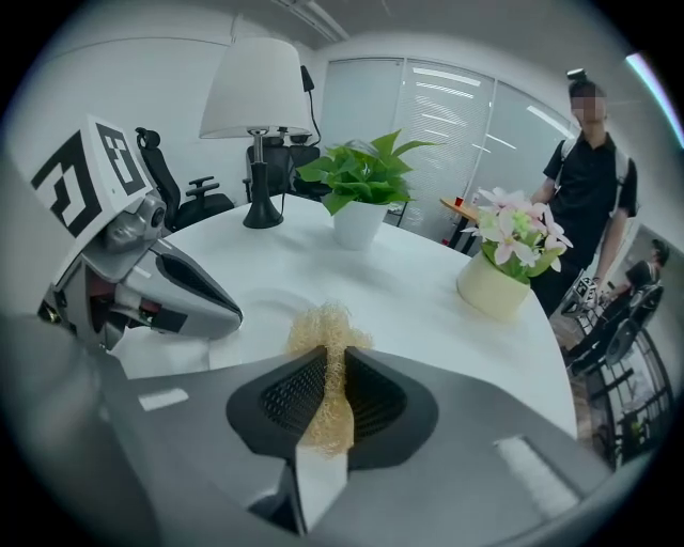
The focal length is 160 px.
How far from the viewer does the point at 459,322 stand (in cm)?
19.8

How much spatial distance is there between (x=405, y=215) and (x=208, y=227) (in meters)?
2.19

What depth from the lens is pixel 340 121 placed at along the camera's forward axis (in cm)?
179.9

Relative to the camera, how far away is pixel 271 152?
158.2 cm

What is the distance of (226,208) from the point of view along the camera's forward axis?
1.08 m

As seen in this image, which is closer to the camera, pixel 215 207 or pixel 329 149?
pixel 329 149

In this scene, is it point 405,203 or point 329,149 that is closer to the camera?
point 329,149

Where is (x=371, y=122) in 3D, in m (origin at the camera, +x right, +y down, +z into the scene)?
(0.399, -1.895, 1.640)

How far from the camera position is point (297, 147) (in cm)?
184.4

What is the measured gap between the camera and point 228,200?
1143 mm

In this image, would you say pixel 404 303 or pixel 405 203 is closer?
pixel 404 303

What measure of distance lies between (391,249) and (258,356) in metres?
0.30

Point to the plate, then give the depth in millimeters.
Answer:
(255,312), 168 millimeters

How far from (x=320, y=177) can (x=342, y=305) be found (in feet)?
0.68

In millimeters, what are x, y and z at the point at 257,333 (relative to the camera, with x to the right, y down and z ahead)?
(-86, 67, 149)

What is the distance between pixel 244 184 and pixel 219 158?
417 mm

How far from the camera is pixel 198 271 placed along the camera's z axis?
0.394 feet

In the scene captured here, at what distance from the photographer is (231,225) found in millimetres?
324

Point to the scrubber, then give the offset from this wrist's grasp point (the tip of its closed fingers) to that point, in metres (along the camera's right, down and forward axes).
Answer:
(321, 339), offset (-0.008, 0.000, 0.009)
